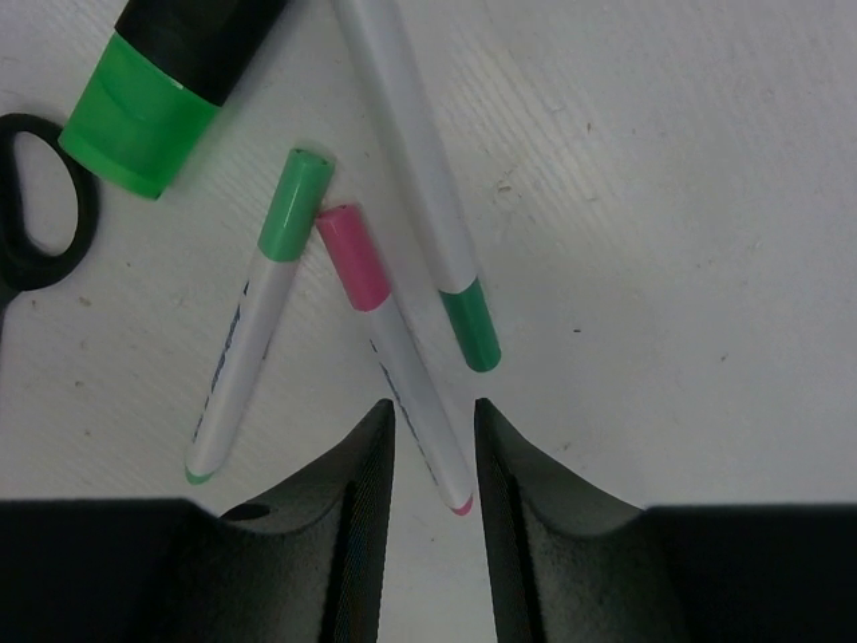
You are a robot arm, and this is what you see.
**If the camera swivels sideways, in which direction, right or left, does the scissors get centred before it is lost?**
left

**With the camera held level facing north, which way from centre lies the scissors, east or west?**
west

